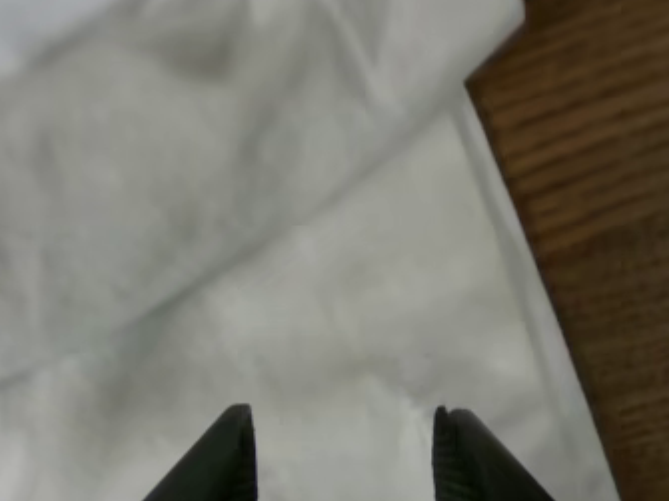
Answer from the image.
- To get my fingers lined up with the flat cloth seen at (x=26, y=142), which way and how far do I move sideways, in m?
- 0.066 m to the left
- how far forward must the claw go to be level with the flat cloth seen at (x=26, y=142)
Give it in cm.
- Roughly 4.8 cm
